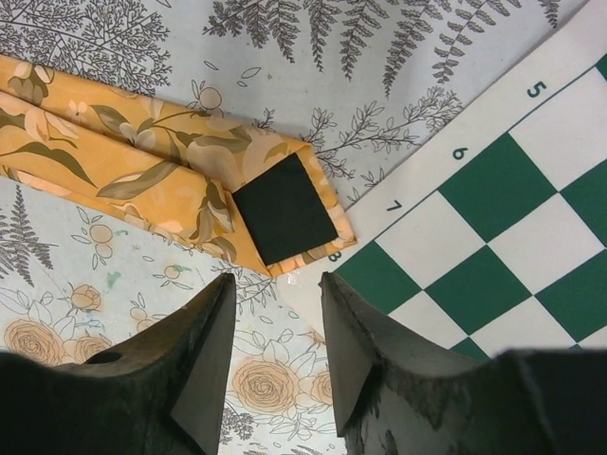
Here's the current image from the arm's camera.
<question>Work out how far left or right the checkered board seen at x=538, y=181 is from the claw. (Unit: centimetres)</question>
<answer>right: 11.5 cm</answer>
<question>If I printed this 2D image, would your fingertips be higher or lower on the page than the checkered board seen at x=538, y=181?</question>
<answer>lower</answer>
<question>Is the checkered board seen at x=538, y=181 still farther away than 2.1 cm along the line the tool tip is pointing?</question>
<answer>yes</answer>
